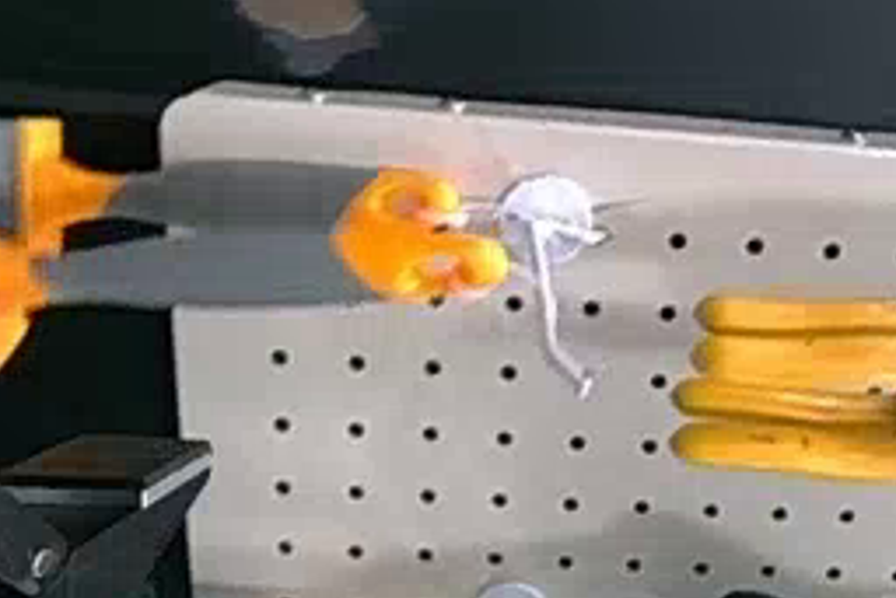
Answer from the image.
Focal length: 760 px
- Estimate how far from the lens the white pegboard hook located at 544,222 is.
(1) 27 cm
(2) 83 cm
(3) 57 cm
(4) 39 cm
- 1
